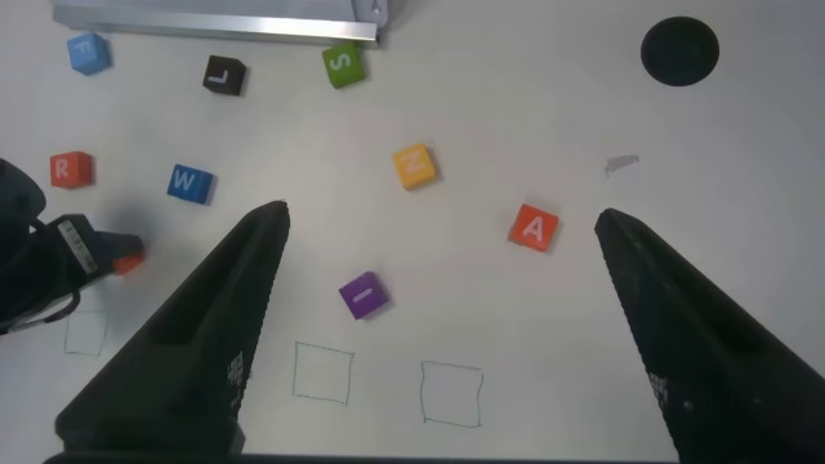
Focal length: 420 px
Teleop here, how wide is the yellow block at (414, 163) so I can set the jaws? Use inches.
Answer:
It measures about 1.1 inches.
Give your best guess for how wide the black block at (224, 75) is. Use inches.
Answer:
I'd estimate 1.3 inches.
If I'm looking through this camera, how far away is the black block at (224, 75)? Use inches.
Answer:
The camera is 14.8 inches from the black block at (224, 75).
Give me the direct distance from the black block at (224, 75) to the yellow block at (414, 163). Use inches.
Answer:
My estimate is 7.6 inches.
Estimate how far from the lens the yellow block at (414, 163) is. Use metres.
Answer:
The depth is 0.346 metres.
